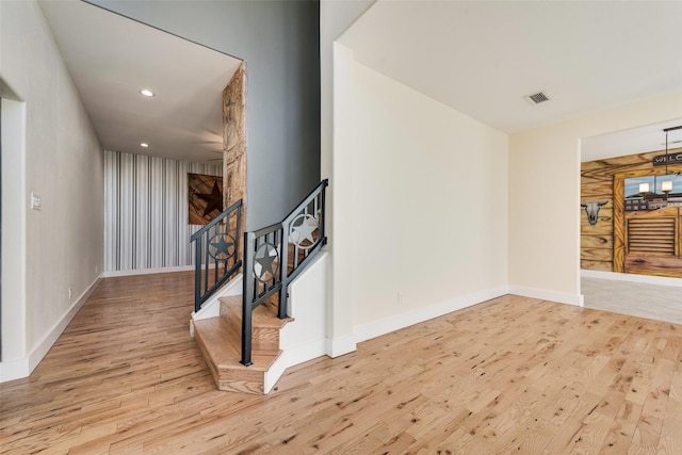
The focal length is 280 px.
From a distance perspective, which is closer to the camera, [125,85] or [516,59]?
[516,59]

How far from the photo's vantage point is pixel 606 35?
2350 millimetres

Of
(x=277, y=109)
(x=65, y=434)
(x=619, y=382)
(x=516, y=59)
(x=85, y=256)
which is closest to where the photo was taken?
(x=65, y=434)

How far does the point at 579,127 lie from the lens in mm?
4074

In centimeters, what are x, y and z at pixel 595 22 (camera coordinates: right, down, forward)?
(199, -160, 221)

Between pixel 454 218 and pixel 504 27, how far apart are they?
2.16 metres

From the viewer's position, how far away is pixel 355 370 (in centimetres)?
221

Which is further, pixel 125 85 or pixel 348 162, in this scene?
pixel 125 85

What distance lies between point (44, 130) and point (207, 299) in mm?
2039

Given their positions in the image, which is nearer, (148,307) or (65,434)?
(65,434)

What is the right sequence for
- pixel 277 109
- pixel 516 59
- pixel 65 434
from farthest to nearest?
pixel 277 109 > pixel 516 59 > pixel 65 434

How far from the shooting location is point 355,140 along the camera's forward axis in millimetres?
2793

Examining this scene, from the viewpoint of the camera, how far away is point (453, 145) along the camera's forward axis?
3818mm

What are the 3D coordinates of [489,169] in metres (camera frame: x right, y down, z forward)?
(2.32, -0.90, 4.43)

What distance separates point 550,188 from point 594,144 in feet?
6.58

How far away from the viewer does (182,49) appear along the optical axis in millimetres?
2842

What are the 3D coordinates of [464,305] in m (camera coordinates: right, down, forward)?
(1.69, 1.07, 3.89)

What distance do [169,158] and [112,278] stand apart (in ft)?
9.72

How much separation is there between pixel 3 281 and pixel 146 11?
2.44 m

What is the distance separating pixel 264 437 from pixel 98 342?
7.32 feet

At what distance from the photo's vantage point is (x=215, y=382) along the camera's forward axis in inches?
78.3

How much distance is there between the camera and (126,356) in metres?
2.41

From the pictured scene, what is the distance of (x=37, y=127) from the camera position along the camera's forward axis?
7.50 feet
